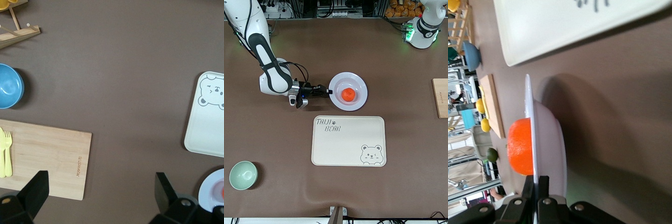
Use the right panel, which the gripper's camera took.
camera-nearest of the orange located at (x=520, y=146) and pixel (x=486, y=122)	the orange located at (x=520, y=146)
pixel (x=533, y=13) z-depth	257 mm
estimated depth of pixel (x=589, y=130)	199 mm
